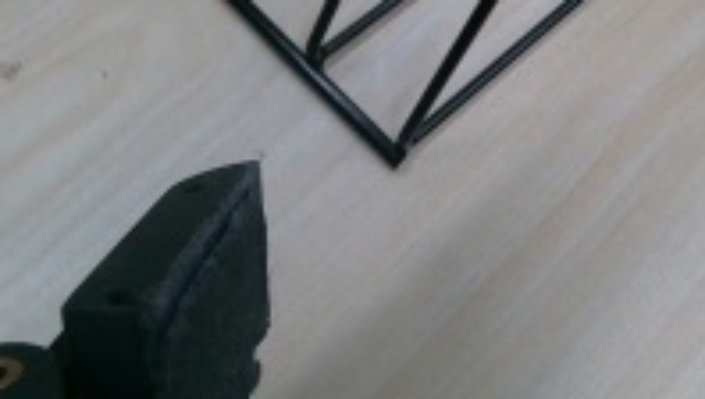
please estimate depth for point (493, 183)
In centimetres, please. 19.2 centimetres.
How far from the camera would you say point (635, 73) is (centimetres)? 20.3 centimetres.
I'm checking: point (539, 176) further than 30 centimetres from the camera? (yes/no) No.
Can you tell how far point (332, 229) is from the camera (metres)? 0.188 metres.
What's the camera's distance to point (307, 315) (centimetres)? 18.1 centimetres.
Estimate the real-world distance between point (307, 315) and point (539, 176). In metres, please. 0.067 metres.
